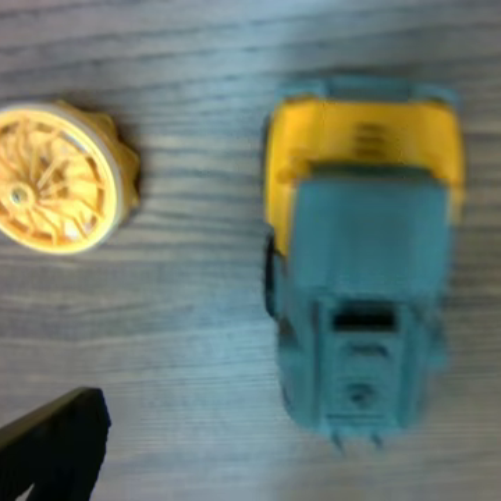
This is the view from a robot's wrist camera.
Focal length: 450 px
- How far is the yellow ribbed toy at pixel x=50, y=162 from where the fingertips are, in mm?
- I estimate 120 mm.
